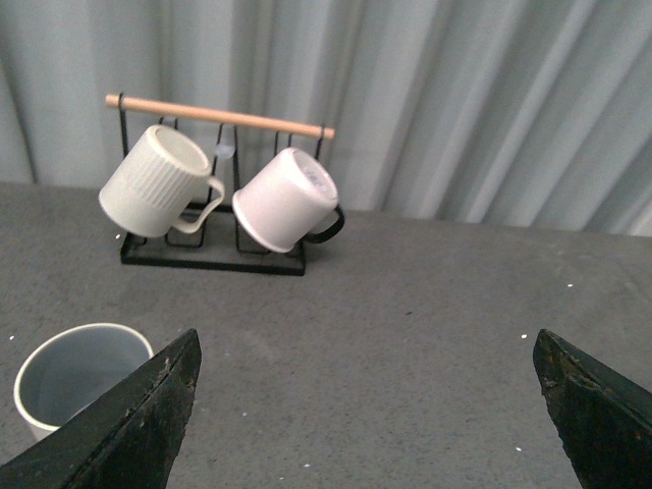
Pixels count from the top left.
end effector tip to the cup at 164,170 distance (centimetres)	36
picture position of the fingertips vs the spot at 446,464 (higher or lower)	higher
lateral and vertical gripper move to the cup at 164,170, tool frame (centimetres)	left 17; down 6
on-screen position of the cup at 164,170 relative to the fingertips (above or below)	above
